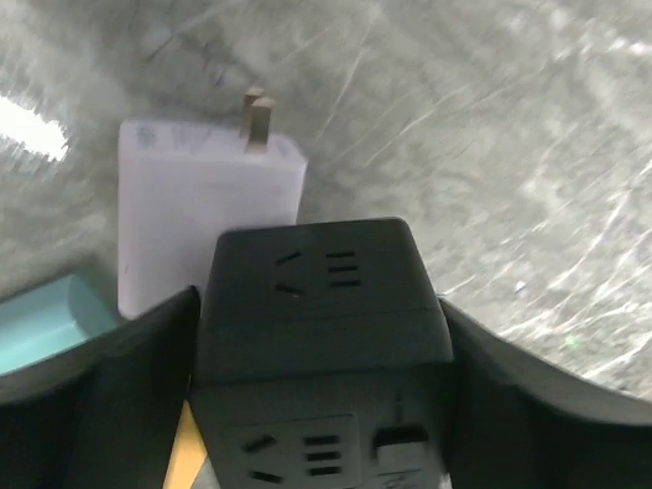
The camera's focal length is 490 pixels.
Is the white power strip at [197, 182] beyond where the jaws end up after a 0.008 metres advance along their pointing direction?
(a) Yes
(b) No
a
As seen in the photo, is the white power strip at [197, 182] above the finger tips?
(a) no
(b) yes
b
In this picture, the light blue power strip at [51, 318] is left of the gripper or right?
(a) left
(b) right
a
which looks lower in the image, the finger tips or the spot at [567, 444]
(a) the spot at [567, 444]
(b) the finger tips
a
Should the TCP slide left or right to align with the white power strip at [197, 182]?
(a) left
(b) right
a
